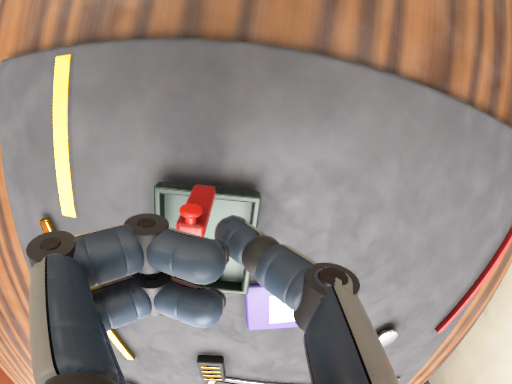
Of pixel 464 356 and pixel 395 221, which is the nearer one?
pixel 395 221

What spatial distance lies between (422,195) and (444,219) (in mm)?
55

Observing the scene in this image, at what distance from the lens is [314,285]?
78 mm

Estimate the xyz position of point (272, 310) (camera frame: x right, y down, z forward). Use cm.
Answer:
(1.8, 12.8, 25.8)

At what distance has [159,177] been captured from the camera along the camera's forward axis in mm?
210

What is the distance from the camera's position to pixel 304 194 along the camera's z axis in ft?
0.72

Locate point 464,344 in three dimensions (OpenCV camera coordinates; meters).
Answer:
(2.061, 1.508, 1.623)

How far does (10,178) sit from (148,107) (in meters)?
0.20

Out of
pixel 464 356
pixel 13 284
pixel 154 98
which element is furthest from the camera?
pixel 464 356

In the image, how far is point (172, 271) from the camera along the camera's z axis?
0.252 feet

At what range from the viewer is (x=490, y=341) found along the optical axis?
1328 millimetres

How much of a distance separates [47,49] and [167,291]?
252 millimetres

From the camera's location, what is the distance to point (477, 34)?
0.579 ft

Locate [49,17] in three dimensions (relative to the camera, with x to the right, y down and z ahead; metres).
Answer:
(-0.210, -0.177, 0.157)

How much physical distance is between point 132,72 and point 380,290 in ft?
1.12

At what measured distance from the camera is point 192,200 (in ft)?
0.51

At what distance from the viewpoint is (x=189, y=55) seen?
0.18 meters

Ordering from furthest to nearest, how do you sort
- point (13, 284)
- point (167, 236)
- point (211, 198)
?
point (13, 284)
point (211, 198)
point (167, 236)

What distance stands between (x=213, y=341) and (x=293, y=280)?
0.27m

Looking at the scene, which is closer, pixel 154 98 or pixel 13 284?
pixel 154 98

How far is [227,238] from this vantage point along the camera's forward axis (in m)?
0.11

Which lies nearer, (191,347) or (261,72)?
(261,72)

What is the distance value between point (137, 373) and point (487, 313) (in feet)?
8.88
